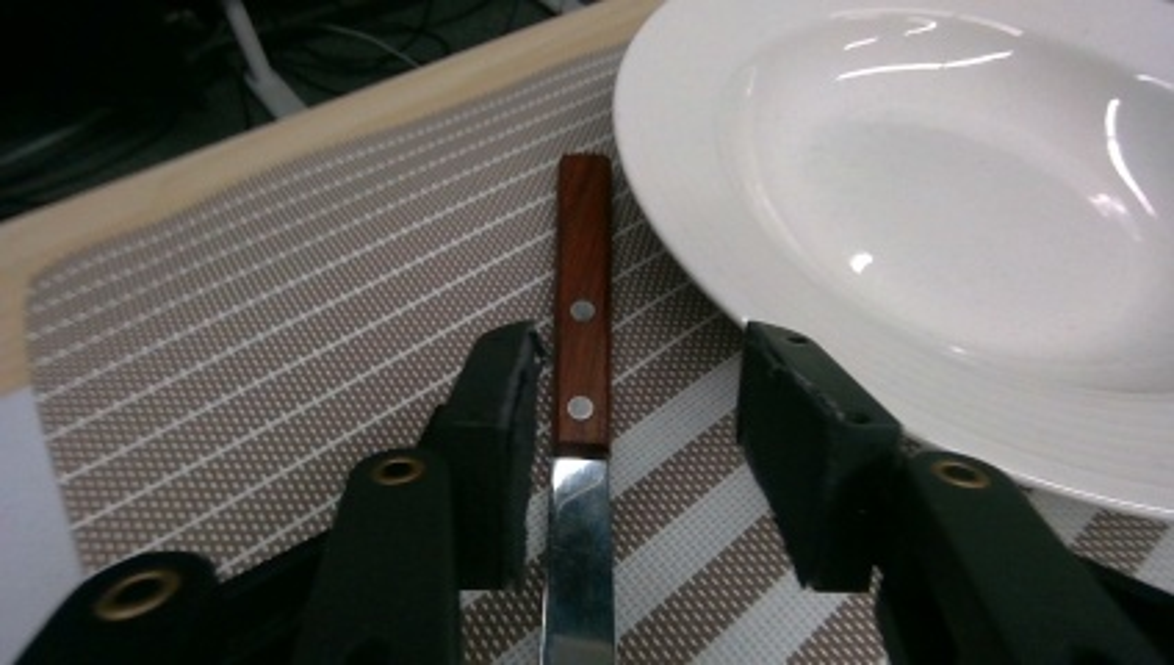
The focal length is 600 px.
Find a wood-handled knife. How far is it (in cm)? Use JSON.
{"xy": [577, 602], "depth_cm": 11.8}
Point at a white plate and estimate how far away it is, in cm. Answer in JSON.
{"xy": [898, 162], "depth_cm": 19.5}
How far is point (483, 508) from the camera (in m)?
0.074
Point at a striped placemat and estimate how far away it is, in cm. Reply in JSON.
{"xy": [256, 333], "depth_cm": 15.5}
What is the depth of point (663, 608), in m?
0.121
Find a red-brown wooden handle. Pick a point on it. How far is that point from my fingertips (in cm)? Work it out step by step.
Where the fingertips would meet: pixel (638, 372), depth ≈ 11.4 cm
Red-brown wooden handle: pixel (585, 170), depth ≈ 17.8 cm
Forward = object depth − fingertip depth = 17.8 − 11.4 = 6.4 cm
Right of the fingertips ≈ -1.0 cm
Down from the fingertips ≈ -5.6 cm
Total distance = √(forward² + right² + down²) = √(6.4² + (-1.0)² + (-5.6)²) = 8.6 cm
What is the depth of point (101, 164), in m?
1.177
